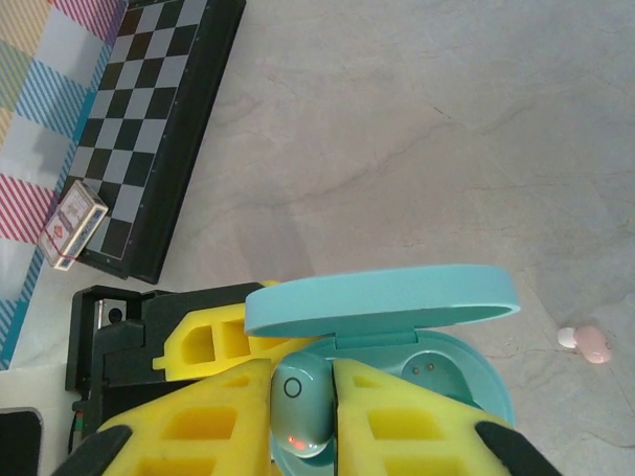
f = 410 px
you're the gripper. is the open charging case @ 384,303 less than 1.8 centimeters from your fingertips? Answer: no
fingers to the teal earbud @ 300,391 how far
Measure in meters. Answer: 0.008 meters
